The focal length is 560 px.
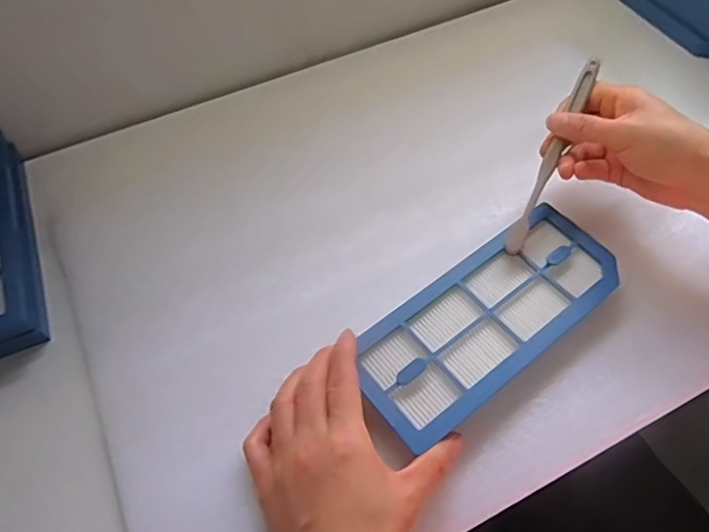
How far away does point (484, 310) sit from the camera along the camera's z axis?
0.390m

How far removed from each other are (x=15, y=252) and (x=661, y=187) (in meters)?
0.479

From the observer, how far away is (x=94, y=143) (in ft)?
1.792

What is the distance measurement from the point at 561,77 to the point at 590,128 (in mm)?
199

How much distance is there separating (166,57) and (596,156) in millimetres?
458

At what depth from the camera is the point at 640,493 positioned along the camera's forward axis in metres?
0.550

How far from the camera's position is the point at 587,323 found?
390mm

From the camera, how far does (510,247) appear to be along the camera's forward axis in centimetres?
40.6

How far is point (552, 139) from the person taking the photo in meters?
0.423

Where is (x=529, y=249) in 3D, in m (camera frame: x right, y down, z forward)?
(0.131, -0.012, 0.415)

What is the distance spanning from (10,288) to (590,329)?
0.413 m

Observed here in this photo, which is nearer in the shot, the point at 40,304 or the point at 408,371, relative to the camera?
the point at 408,371

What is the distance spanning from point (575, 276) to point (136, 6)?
0.517 meters

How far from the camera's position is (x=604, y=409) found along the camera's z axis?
363mm

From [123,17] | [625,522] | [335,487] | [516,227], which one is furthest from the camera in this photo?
[123,17]

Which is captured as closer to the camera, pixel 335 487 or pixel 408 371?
pixel 335 487

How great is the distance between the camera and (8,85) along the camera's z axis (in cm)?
54.4

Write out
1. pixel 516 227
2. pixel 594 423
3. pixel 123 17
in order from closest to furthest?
pixel 594 423, pixel 516 227, pixel 123 17

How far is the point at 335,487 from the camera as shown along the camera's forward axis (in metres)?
0.300

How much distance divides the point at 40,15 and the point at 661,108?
1.835 ft

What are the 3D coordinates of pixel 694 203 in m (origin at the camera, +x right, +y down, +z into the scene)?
(0.238, -0.043, 0.378)

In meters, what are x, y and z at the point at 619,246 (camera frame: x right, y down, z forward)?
(0.206, -0.015, 0.423)

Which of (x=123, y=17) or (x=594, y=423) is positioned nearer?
(x=594, y=423)
